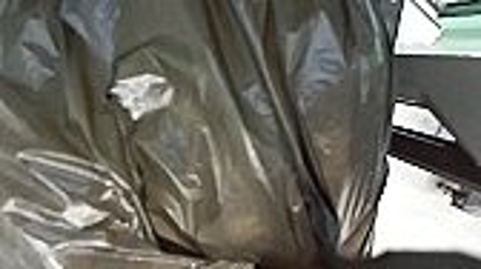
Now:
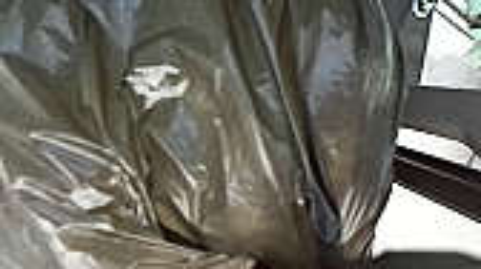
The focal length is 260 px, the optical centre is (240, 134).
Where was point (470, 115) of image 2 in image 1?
[429, 80]
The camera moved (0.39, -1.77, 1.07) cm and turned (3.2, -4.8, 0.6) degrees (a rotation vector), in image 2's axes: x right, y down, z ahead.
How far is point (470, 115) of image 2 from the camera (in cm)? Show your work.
Match in image 1: (429, 80)
Lens distortion: small
Corrected for the turn = (429, 80) rotated by (-3.2, 4.8, -0.6) degrees = (462, 90)
Disparity in y = 90 - 115 = -25 px
Pixels from centre = 90 - 134 = -44 px
Depth = (focal length · move down - pixels from centre · move ahead) / disparity = (260 · (-1.77) - (-44) · 1.07) / (-25) = (-460.2 - (-47.08)) / (-25) = -413.12 / (-25) = 16.5 cm
